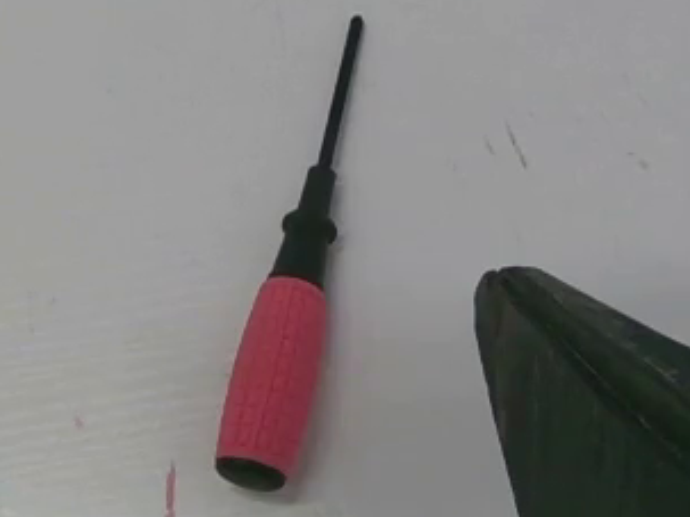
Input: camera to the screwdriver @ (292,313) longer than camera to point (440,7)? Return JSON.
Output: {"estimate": false}
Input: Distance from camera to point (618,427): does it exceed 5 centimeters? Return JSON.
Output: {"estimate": true}
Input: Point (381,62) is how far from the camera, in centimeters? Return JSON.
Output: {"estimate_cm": 32.7}
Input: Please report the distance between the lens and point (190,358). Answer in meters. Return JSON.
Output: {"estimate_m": 0.284}
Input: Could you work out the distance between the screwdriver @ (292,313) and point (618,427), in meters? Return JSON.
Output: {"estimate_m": 0.169}
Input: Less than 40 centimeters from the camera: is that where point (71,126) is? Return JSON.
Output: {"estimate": true}
